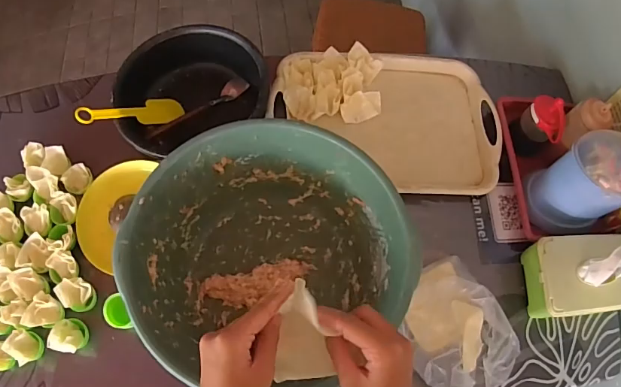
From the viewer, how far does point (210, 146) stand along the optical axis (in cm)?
58.4

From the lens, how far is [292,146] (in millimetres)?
613

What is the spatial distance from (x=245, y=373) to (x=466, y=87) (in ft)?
2.157

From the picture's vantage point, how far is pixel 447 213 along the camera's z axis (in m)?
0.713

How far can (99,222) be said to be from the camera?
0.650m

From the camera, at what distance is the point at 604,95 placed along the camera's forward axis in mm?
725

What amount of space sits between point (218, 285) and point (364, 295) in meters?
0.206

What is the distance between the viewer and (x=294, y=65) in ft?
2.454

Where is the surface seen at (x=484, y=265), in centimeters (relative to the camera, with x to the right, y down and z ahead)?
(27.4, 10.3, 68.4)

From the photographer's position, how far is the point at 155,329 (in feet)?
1.612

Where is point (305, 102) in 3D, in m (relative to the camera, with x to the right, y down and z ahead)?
(-0.007, -0.147, 0.738)

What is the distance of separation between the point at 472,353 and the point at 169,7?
171.2 centimetres

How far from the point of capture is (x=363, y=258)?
641mm

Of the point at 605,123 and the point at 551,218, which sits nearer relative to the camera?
the point at 605,123

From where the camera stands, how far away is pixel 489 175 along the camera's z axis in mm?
727

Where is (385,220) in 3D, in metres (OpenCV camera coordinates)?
(0.094, 0.032, 0.577)

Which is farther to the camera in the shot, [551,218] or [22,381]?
[551,218]

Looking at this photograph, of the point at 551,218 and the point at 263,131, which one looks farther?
the point at 551,218

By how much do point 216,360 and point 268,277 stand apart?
311 millimetres

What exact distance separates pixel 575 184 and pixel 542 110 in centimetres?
12.7

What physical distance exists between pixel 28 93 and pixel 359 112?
1.979 feet
